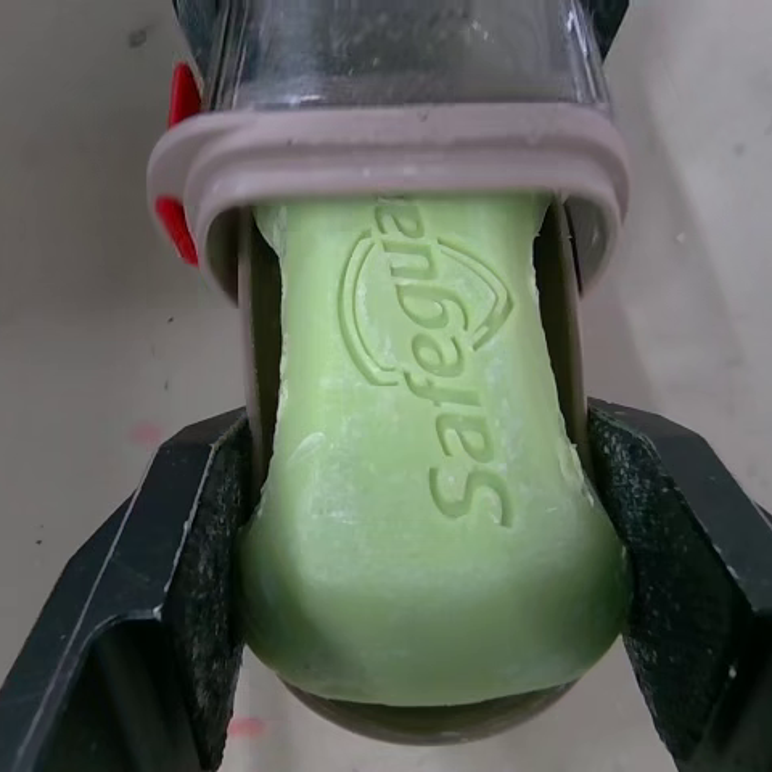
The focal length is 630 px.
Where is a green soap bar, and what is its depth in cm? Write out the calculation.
Position in the image: (433, 555)
Edges: (418, 198), (438, 705)
Size in pixels = sqrt((438 - 418)^2 + (705 - 198)^2) = 507 px
True size ≈ 6.0 cm
Distance from the camera = focal length * true size / size in pixels = 630 * 6.0 / 507 = 7.5 cm
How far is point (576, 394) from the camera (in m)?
0.09
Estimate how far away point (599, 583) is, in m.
0.07
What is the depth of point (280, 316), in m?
0.09
